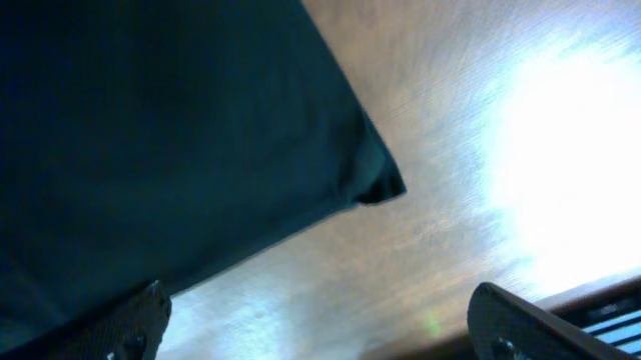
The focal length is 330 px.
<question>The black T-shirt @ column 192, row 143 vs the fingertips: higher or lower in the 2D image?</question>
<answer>higher</answer>
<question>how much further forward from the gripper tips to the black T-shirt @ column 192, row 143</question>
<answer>17.5 centimeters</answer>
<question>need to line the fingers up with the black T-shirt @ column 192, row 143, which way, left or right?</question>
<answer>left</answer>
